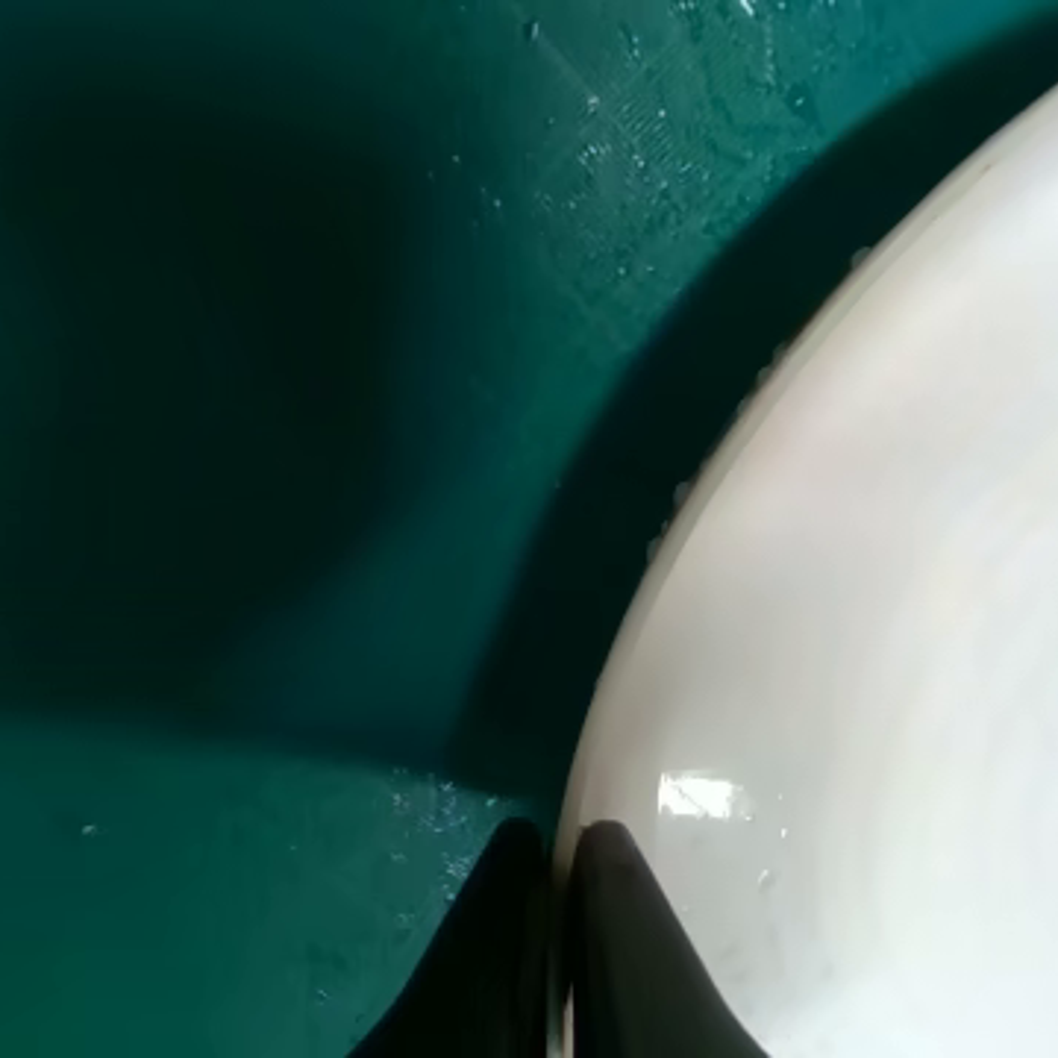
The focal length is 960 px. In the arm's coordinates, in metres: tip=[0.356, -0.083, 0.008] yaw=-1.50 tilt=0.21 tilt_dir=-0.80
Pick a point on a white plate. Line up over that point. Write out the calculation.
White plate: at (1056, 650)
Where the gripper would land: (532, 788)
Error right in the image ≈ 0.061 m
Error up in the image ≈ 0.015 m
Image right, in the arm's axes = (cos(yaw), sin(yaw)) = (cos(-1.50), sin(-1.50)) = (0.071, -0.997)
Image up, in the arm's axes = (-sin(yaw), cos(yaw)) = (0.997, 0.071)
Move = error right × image right + error up × image up = 0.061 × (0.071, -0.997) + 0.015 × (0.997, 0.071) = (0.019, -0.060) m
Target = tip + move = (0.356, -0.083) + (0.019, -0.060) = (0.375, -0.143) m
Distance to move = √(0.019² + (-0.060)²) = 0.063 m
Lined up to begin with (within 0.02 m)? 0.063 ≥ 0.02, so no
